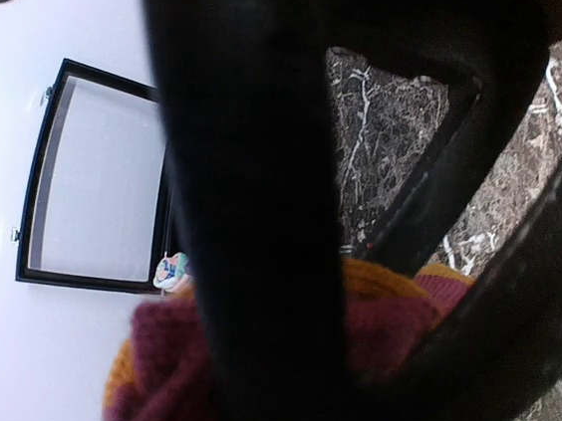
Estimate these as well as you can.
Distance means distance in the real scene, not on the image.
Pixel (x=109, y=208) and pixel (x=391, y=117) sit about 45.2 centimetres from each other.
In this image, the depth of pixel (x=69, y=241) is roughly 47.0 centimetres.
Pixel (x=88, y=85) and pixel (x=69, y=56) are 7.7 centimetres apart.
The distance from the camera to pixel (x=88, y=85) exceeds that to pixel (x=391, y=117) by 10.4 centimetres.
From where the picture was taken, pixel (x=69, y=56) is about 48.5 centimetres away.
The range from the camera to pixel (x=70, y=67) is 45.0 centimetres.
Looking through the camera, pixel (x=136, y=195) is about 56.0 centimetres away.
